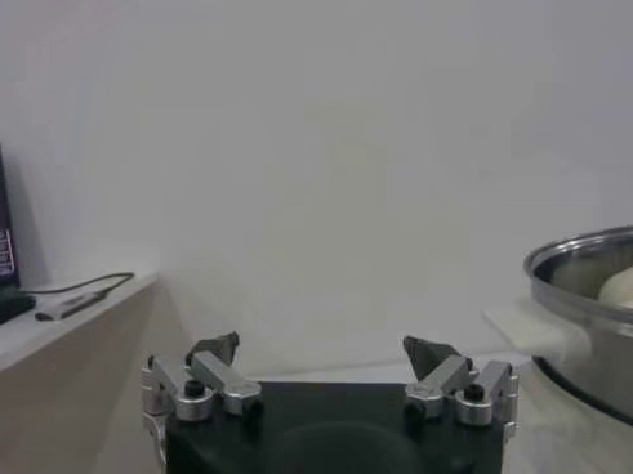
Quick one: depth of the spot at pixel (588, 58)?
61.8 cm

Estimate the camera's range to the spot at pixel (313, 66).
65.3 cm

Depth estimate for the spot at pixel (307, 256), please.
69.1 cm

Does the spot at pixel (632, 336) or the spot at pixel (292, 293) sit farther from the camera?
the spot at pixel (292, 293)

The spot at pixel (217, 101) — depth?
67.2 cm

How far apart are the spot at pixel (292, 293) and the spot at pixel (313, 66) in real space, point to point?
36.0 cm

